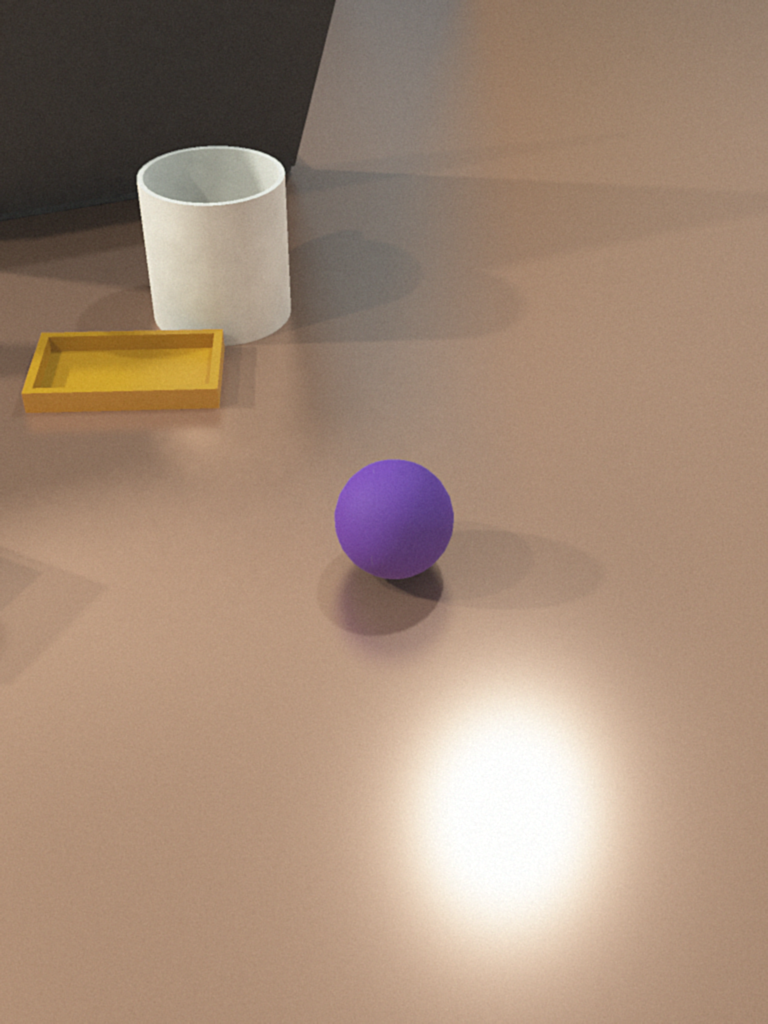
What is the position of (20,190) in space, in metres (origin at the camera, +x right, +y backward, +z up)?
(-0.262, -0.844, 0.232)

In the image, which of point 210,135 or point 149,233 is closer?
point 149,233

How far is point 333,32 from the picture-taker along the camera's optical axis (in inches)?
48.31

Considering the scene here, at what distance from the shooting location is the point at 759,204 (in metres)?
0.90

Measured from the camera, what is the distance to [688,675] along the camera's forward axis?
0.52m

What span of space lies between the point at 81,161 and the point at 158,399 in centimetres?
26.5

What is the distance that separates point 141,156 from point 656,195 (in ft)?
1.30

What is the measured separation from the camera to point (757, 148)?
0.99 meters

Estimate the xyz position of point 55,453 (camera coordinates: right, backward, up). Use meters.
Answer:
(-0.180, -0.641, 0.032)

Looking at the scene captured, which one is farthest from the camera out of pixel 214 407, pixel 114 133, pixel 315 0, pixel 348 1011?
pixel 114 133

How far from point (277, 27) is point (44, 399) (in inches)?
12.13

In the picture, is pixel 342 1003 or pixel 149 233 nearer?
pixel 342 1003

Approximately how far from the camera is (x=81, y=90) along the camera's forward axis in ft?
2.53

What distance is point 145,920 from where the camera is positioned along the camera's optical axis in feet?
1.38

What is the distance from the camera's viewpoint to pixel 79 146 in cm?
82.2

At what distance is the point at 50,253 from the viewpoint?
0.83 m

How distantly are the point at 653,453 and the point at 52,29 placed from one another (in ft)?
1.45

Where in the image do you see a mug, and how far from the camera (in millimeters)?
(217,242), 688 millimeters
